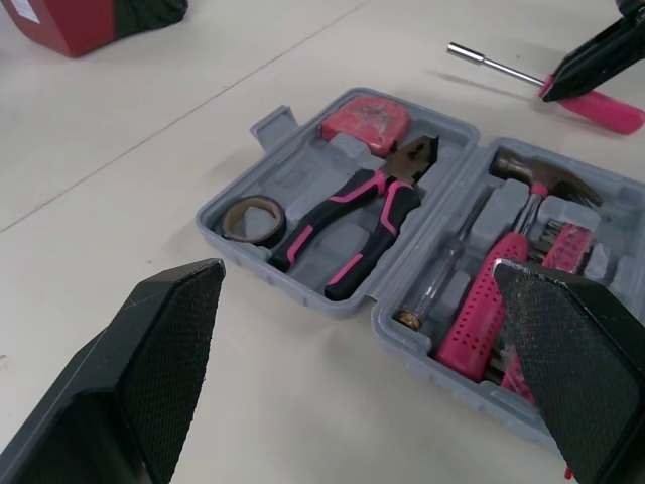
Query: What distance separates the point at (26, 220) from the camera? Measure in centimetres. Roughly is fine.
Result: Roughly 27 cm from the viewpoint.
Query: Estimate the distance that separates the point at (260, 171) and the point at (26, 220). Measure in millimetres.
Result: They're about 169 mm apart.
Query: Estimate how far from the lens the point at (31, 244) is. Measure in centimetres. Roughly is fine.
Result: Estimated at 26 cm.
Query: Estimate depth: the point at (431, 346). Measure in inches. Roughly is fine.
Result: I'd estimate 8 in.
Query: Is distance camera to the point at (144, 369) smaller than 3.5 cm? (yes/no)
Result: no
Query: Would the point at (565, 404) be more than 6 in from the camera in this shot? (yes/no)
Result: no
